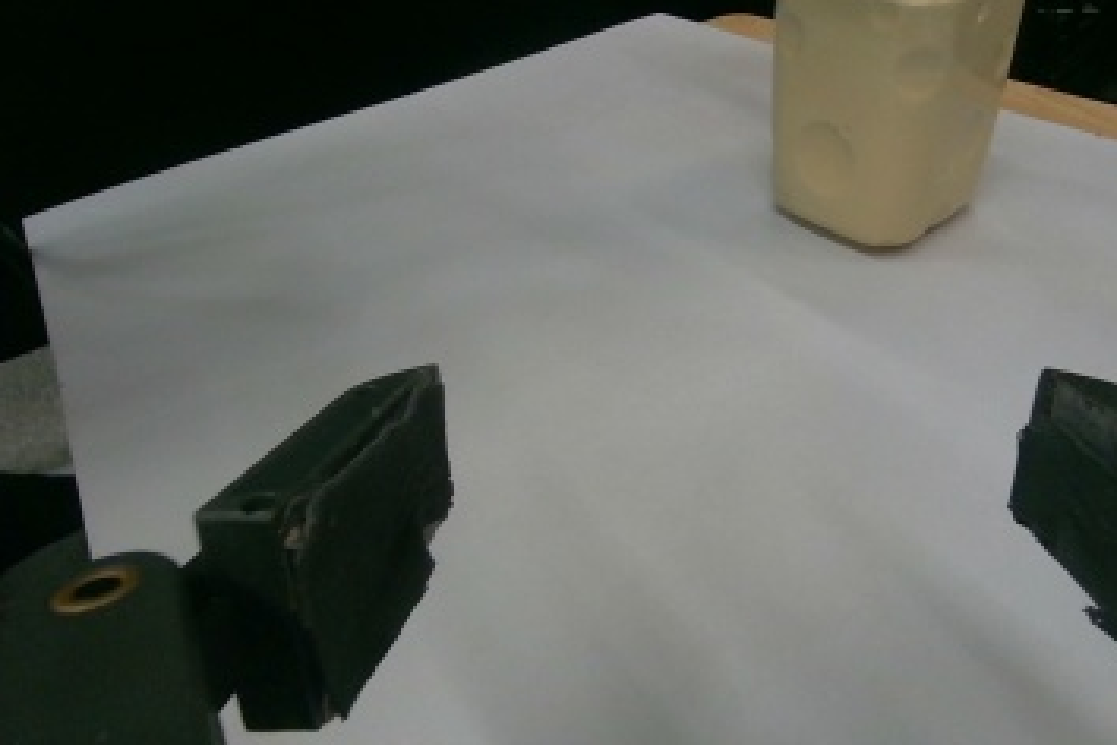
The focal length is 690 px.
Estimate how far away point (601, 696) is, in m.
0.18
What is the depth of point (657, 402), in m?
0.26
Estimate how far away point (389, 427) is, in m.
0.08
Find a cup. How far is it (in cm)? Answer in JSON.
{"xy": [891, 55], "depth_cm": 25.5}
